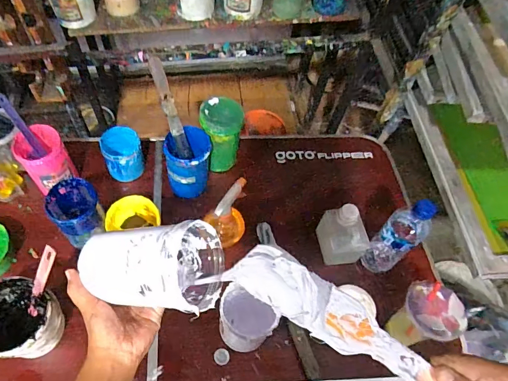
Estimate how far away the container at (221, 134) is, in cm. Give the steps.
Edge pixels: (221, 96), (221, 172)
True span ≈ 17.7 cm
Span in the image = 172 − 96 = 76 px
Focal length ≈ 370 px
Depth = focal length × true span ÷ span in the image = 370 × 17.7 ÷ 76 = 86.2 cm
